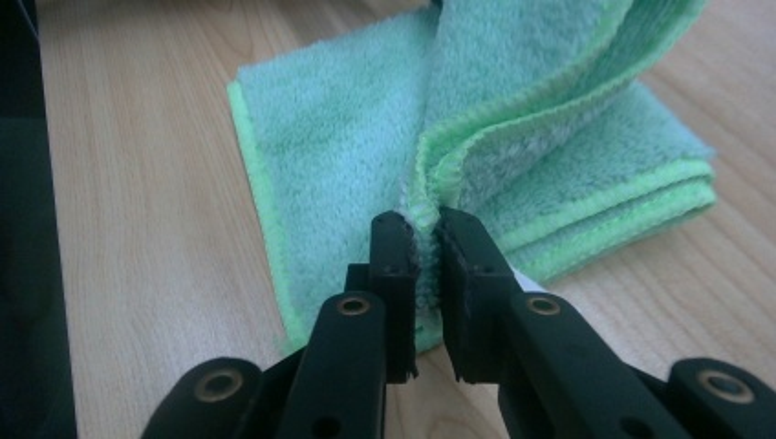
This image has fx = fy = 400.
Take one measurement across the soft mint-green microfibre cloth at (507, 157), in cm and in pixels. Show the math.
True span ≈ 12.3 cm
Endpoints: (261, 217), (672, 118)
Span in pixels = √((672 - 261)² + (217 - 118)²) = 423 px
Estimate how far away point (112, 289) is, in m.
0.142
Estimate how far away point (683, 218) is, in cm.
11.2
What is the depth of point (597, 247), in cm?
9.6
